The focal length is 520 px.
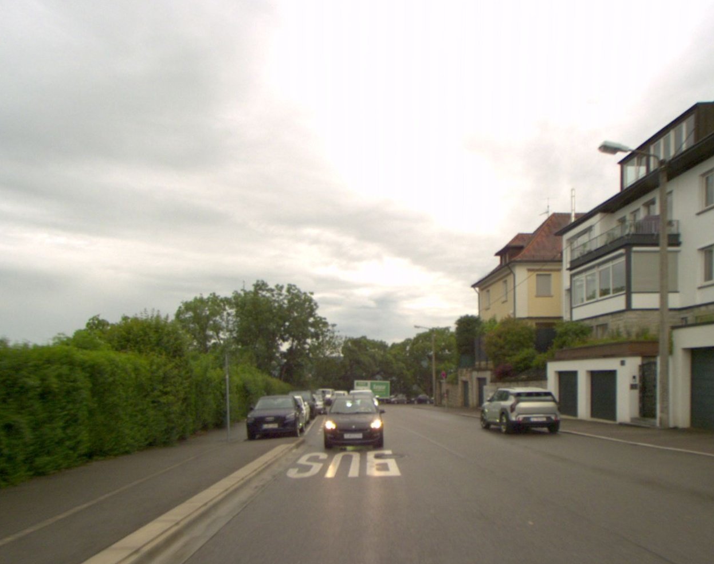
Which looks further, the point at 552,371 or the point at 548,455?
the point at 552,371

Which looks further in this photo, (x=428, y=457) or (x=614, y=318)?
(x=614, y=318)

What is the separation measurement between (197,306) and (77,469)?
5504cm

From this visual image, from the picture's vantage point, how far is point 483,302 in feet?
178

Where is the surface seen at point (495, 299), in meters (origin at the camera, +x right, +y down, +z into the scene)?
(13.21, 1.89, 49.80)

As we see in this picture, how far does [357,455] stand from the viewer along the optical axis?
13.2 m

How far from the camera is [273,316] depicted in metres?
55.4

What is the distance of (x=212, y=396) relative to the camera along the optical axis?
70.2ft

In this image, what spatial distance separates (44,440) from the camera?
29.2ft

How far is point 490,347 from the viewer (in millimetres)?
32903

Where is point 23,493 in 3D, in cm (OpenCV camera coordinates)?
(-531, 335, 788)

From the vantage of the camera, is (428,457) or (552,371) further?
(552,371)

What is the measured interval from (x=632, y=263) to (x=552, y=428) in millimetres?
11672

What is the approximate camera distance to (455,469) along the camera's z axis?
1033 centimetres

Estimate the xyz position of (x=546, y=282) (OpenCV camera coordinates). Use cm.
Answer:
(1592, 21, 4429)

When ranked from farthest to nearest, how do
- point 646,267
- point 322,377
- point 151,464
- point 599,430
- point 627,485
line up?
point 322,377
point 646,267
point 599,430
point 151,464
point 627,485

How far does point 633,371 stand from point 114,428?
16504 millimetres

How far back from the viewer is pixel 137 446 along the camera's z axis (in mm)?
12640

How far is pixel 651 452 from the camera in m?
11.9

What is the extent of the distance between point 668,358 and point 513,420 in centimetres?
487

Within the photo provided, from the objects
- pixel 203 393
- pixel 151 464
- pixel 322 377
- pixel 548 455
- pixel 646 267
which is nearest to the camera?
pixel 151 464

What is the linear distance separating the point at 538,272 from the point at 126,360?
1477 inches

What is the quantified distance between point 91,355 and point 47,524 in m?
7.95
